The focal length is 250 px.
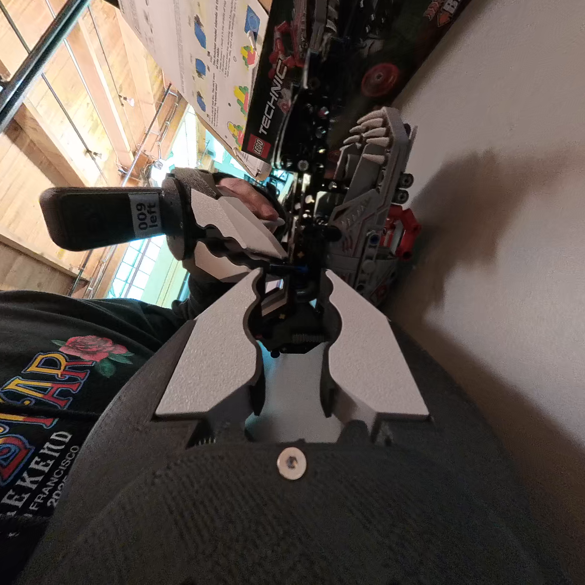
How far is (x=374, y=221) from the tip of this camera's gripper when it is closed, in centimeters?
5.4

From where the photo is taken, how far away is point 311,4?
20.3 centimetres

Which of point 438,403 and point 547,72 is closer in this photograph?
point 438,403

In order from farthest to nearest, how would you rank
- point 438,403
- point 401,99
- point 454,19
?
point 401,99 → point 454,19 → point 438,403

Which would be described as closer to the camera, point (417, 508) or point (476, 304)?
point (417, 508)

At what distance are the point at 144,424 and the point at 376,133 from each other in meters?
0.154

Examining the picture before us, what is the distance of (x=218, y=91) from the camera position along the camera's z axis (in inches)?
18.56

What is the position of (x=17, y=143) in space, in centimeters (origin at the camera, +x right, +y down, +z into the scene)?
(-321.0, -173.6, 286.2)

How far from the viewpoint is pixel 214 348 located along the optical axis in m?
0.081

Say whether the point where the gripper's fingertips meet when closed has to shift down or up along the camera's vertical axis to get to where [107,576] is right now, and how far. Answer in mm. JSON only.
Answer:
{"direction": "down", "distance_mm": 57}

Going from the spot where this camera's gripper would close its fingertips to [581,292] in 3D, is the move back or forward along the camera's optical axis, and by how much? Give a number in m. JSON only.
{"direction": "back", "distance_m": 0.071}

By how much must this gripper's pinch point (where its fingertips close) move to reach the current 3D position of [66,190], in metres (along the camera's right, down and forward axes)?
(-0.157, -0.056, 0.018)

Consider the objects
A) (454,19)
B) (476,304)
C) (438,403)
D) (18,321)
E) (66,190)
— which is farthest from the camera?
(18,321)

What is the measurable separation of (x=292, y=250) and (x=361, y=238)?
40 millimetres

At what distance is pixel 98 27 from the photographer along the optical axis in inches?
136.81

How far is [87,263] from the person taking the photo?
4.765 m

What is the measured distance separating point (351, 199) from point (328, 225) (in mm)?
18

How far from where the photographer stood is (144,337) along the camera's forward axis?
1.214ft

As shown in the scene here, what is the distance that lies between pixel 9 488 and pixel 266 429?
8.94 inches

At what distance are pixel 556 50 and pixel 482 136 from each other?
3.7cm

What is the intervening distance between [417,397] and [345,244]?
9.2 cm

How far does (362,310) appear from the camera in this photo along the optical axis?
9.8 cm

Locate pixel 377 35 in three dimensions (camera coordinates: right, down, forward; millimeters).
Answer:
(73, -222, 212)

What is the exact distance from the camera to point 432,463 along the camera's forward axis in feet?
0.175

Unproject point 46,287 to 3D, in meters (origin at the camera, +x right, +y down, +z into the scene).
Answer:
(-4.045, -0.083, 4.030)

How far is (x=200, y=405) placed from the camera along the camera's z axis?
6.4cm
